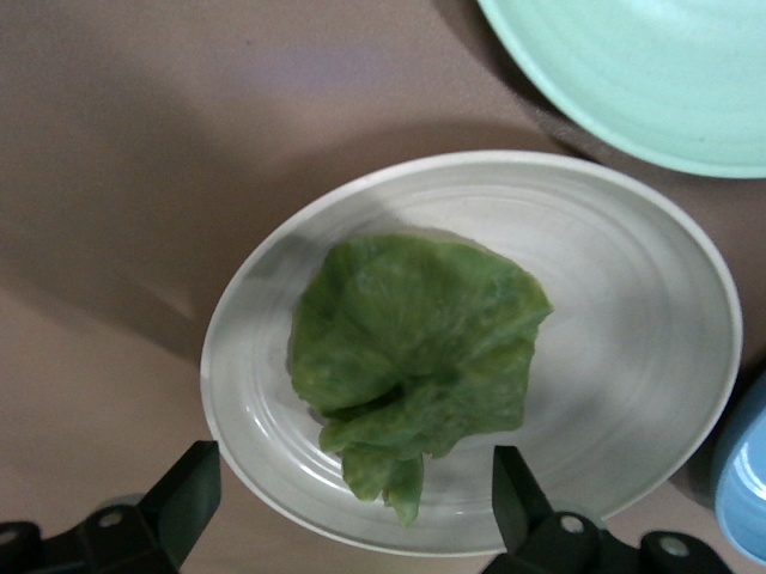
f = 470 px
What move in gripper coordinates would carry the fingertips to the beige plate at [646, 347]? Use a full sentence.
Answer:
In the end effector's own frame, reaching the beige plate at [646, 347] takes a move of 0.113 metres to the right, 0.039 metres up and 0.022 metres forward.
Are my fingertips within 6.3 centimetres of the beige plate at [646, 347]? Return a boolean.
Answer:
False
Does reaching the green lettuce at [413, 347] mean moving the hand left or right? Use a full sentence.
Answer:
To reach the green lettuce at [413, 347], the hand has to go right.
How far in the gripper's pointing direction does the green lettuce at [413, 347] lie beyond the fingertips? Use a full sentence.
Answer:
The remaining forward travel before the fingers are even with the green lettuce at [413, 347] is 0.006 metres.
